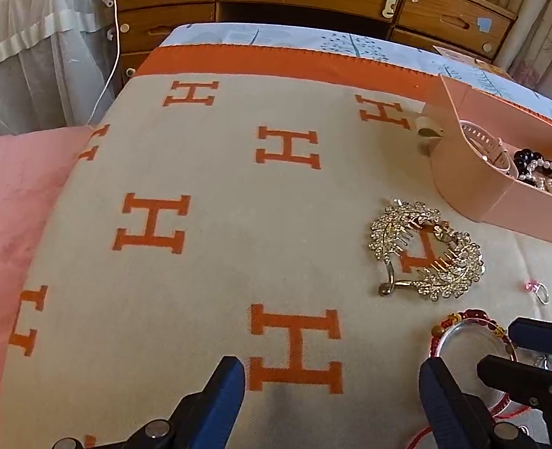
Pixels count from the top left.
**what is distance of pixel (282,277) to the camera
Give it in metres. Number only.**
0.181

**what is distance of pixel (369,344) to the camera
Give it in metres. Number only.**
0.159

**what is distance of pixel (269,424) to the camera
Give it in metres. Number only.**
0.134

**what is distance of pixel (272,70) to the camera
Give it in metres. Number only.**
0.317

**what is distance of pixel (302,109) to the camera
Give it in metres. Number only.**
0.277

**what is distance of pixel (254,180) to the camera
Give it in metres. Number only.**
0.223

